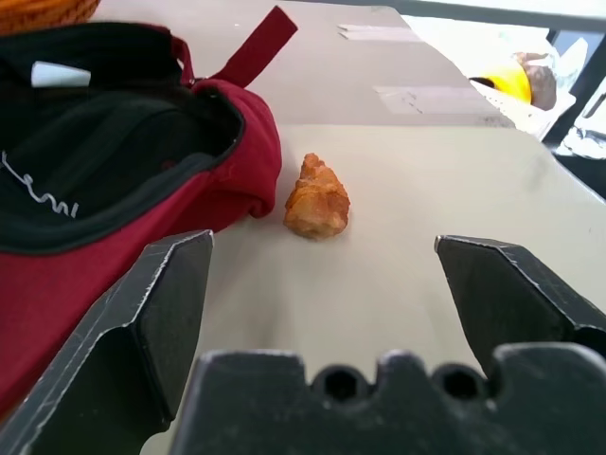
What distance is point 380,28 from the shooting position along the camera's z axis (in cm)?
44.7

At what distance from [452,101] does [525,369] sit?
0.309 m

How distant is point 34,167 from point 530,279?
0.209 meters

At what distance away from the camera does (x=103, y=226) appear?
0.467 feet

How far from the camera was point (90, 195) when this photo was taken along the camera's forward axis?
0.174 meters

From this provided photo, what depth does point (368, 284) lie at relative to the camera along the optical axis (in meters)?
0.162

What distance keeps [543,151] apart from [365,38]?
23.8 cm

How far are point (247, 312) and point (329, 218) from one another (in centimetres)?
6.4

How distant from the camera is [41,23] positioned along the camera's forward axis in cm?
27.0

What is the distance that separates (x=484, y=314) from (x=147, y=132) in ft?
0.579

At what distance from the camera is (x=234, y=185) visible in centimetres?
15.4

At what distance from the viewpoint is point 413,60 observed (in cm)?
38.2

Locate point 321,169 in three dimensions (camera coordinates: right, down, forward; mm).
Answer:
(13, -31, 199)

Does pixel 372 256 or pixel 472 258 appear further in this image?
pixel 372 256

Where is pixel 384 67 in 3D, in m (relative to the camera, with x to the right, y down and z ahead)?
(0.084, -0.153, 0.357)

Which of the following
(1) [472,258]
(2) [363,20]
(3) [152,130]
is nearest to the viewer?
(1) [472,258]

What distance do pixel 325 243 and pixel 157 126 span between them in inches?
4.19

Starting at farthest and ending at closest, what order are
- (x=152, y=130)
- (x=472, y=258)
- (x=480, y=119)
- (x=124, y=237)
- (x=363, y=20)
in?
(x=363, y=20) > (x=480, y=119) > (x=152, y=130) > (x=124, y=237) > (x=472, y=258)

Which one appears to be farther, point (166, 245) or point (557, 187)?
point (557, 187)

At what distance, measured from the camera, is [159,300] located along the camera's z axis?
0.216 feet

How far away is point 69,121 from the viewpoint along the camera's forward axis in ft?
0.631

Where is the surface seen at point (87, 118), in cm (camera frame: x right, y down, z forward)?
(-11.0, -5.6, 19.3)
